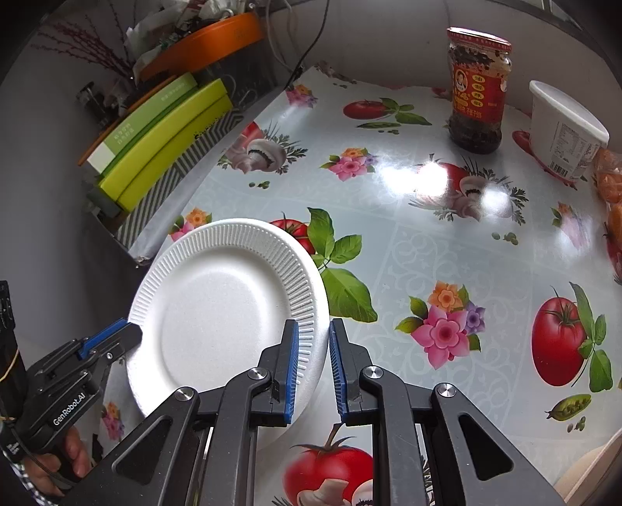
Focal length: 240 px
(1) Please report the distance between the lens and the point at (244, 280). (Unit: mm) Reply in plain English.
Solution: The z-distance from the camera to the point at (244, 280) is 156 millimetres.
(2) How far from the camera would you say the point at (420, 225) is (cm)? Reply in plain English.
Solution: The camera sees the point at (420, 225) at a depth of 17.3 centimetres.
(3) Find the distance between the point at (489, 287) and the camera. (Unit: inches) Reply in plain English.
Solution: The point at (489, 287) is at a depth of 5.2 inches.
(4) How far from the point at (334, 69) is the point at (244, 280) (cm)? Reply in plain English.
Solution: The actual distance between the point at (244, 280) and the point at (334, 69) is close to 43.9 centimetres.
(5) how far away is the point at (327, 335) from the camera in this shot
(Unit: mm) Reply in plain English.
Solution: The point at (327, 335) appears at a camera distance of 121 millimetres.
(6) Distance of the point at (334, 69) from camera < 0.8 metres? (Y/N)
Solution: Y.
